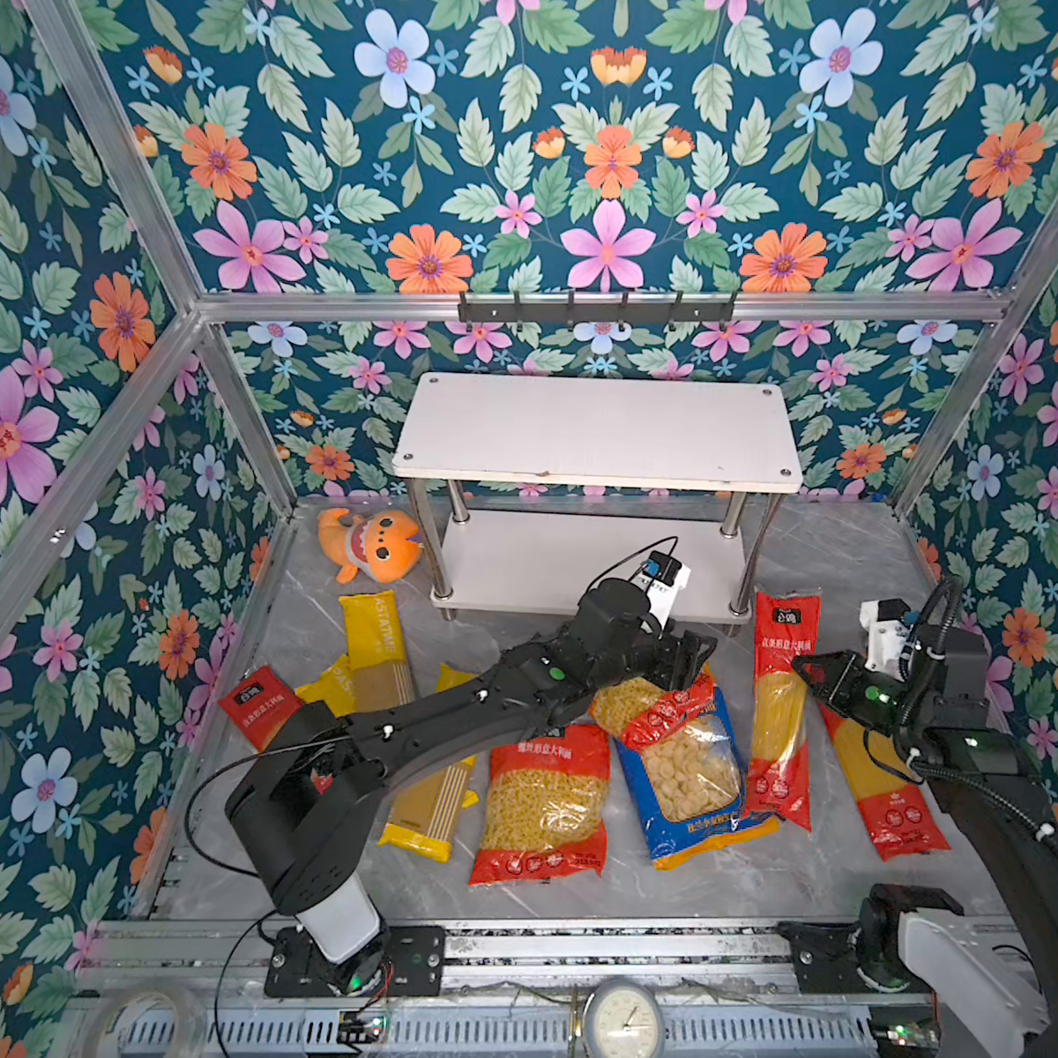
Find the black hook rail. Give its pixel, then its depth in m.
(512, 312), 0.937 m
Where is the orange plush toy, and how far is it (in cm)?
(386, 545), 105.8 cm
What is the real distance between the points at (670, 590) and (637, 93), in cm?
57.7
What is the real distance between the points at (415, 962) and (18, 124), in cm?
101.0
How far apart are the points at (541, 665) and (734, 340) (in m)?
0.66
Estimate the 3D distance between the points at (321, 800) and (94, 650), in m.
0.54
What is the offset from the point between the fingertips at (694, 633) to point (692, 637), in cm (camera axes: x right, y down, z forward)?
-2.0, -0.6, -8.8
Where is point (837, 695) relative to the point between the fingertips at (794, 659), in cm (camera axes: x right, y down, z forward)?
0.8, 2.2, -10.6
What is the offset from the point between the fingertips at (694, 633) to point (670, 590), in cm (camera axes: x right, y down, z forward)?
-4.4, -5.8, -8.6
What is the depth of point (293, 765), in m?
0.50
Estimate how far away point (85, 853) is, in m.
0.78
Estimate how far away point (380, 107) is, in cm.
75.9
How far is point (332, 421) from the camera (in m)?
1.13
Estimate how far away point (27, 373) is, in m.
0.69
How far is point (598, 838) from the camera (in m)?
0.82
